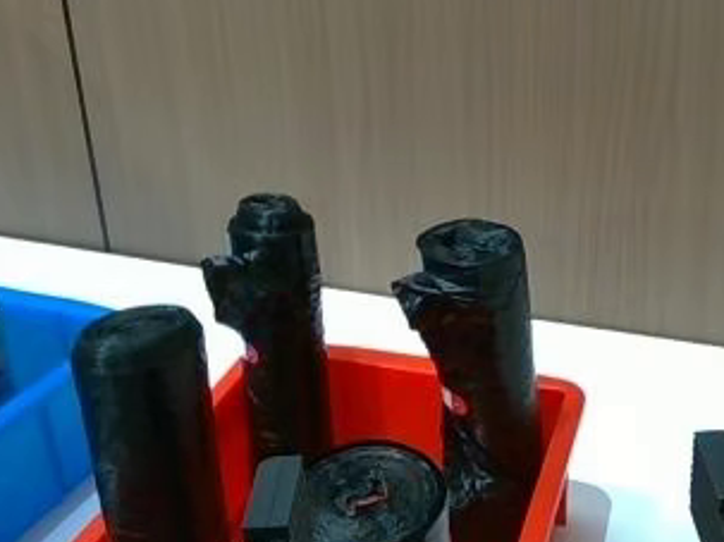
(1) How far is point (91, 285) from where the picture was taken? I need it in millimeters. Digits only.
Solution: 742
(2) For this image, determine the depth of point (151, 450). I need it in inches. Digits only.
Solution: 13.6
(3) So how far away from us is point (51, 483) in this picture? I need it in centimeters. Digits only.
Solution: 51.4
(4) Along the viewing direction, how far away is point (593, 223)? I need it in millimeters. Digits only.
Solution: 608
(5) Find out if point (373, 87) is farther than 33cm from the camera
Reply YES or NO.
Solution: YES
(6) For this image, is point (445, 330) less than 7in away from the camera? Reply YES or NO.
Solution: NO
